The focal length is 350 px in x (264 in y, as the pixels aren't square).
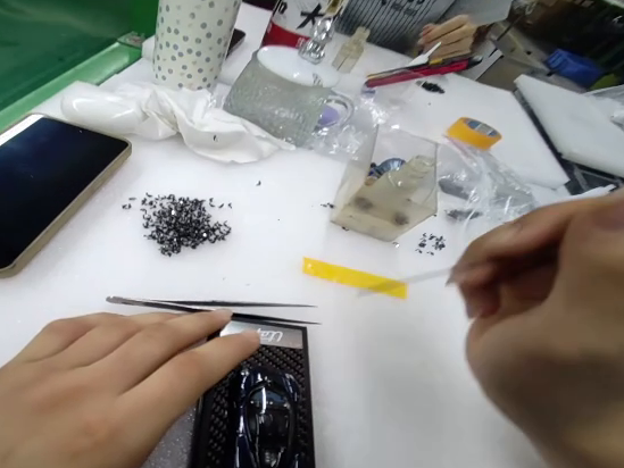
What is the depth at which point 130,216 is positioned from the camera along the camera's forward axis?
21.9 cm

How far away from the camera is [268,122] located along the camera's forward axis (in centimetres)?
36.0

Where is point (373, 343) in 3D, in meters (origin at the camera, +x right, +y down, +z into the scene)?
(0.036, 0.090, 0.224)

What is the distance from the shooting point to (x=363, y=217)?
301mm

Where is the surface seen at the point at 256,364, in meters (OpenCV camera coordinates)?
(-0.027, 0.085, 0.164)

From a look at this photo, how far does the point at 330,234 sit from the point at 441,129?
34.7 centimetres

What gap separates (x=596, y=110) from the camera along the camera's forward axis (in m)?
0.925

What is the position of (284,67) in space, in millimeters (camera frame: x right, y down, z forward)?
(-29, -184, 336)

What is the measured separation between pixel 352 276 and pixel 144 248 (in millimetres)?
149

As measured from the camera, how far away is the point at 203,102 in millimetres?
328

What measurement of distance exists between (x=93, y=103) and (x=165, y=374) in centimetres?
28.7

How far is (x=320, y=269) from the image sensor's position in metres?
0.260

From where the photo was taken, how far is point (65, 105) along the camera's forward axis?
0.851ft

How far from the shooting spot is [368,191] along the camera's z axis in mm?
293

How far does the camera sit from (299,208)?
0.988 ft
